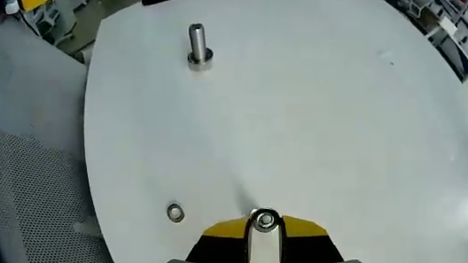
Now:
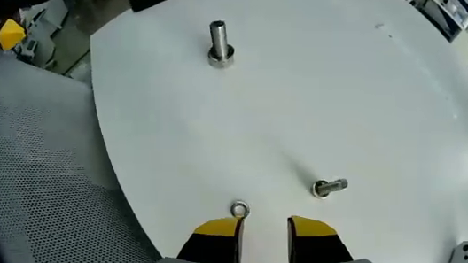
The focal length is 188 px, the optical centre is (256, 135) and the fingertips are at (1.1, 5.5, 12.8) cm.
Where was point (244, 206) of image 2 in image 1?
[180, 208]
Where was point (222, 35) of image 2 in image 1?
[200, 38]
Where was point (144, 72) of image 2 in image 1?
[131, 64]
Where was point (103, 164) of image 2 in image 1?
[78, 147]
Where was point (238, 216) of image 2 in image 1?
[173, 217]
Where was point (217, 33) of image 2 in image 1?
[195, 35]
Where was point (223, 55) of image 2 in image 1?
[201, 58]
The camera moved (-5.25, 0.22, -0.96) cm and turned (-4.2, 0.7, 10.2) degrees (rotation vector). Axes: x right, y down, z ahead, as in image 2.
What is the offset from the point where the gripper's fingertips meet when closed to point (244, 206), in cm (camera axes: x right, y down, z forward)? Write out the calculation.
In image 1: (180, 208)
Lens distortion: too large to triangulate
Depth by eye: about 18.2 cm
Right of the camera: about -1.3 cm
Down from the camera: about 7.3 cm
Offset = (right, down, depth) - fingertips = (-1.3, 7.3, 18.2) - (1.1, 5.5, 12.8) = (-2.4, 1.8, 5.4) cm
Would the fingertips close on that exact spot? no
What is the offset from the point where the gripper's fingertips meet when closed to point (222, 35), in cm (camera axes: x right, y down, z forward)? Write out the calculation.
In image 1: (200, 38)
Lens distortion: too large to triangulate
Depth by eye: about 20.0 cm
Right of the camera: about -4.2 cm
Down from the camera: about -11.9 cm
Offset = (right, down, depth) - fingertips = (-4.2, -11.9, 20.0) - (1.1, 5.5, 12.8) = (-5.3, -17.4, 7.2) cm
Would the fingertips close on that exact spot? no
